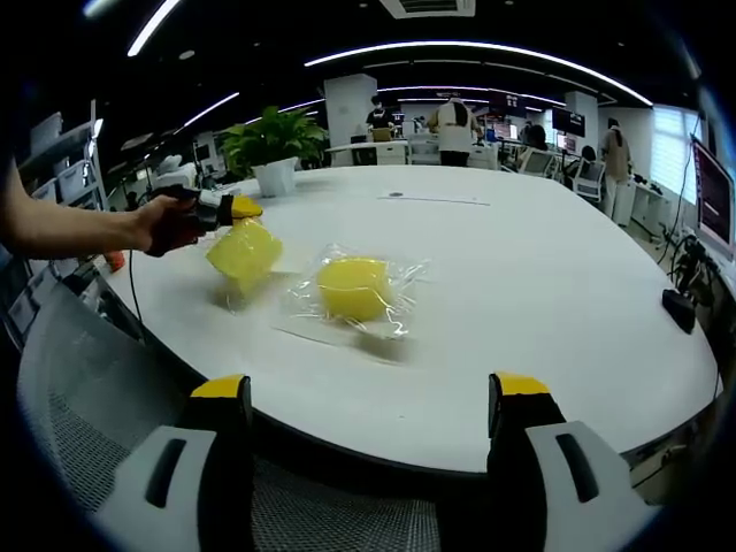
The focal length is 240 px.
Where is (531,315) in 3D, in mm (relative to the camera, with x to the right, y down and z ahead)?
(181, 50, 225)

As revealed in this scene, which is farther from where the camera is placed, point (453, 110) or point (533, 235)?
point (453, 110)

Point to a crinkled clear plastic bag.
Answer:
(352, 288)

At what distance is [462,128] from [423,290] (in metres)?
2.643

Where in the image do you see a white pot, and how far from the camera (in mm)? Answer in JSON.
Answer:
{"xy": [276, 178], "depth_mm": 747}

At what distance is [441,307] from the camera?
0.257 metres

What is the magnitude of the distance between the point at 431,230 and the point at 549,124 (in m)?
6.515

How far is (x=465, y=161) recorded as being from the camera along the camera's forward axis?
2465mm

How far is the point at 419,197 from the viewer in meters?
0.612

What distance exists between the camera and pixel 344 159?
13.369 ft

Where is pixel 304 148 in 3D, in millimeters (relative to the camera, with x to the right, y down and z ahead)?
(-229, -424, 741)

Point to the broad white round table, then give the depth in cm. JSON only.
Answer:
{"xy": [552, 299], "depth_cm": 23.9}

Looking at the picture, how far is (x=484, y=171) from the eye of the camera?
93.7cm

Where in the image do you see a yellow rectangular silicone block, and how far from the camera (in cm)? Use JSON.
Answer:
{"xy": [244, 254], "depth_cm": 29.7}

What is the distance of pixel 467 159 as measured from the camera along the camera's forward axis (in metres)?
2.453

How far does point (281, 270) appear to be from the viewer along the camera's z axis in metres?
0.355

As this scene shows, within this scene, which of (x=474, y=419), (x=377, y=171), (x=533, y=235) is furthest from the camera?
(x=377, y=171)

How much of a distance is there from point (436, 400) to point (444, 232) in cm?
31.1

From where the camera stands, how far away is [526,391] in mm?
77

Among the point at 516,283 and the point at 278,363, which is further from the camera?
the point at 516,283

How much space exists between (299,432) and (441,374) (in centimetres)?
12.6
